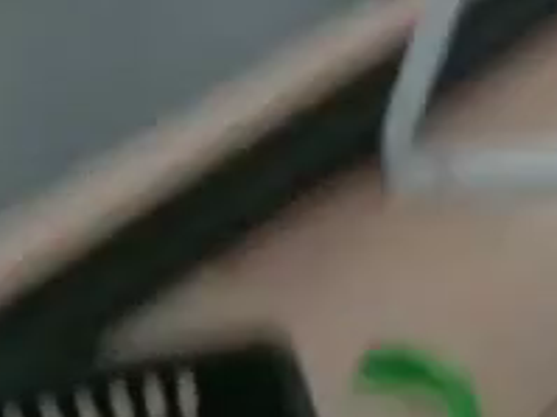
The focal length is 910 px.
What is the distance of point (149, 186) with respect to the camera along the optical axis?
0.845 feet

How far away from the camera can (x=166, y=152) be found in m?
0.274

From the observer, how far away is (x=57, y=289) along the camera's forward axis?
0.755 ft

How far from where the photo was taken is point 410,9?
327mm

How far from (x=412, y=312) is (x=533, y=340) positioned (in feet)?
0.122

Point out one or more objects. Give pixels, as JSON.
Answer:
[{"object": "green rubber band", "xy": [424, 384]}]

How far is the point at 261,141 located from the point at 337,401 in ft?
0.257

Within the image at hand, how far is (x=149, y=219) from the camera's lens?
247 mm

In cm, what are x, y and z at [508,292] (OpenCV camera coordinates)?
(7.0, 2.5, 26.9)

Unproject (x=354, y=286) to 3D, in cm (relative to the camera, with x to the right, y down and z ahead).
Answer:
(2.2, 2.3, 26.3)

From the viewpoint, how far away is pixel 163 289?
0.248 meters

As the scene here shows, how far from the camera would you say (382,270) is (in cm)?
26.8

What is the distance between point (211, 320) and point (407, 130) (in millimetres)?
81

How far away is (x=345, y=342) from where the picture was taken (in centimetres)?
25.2
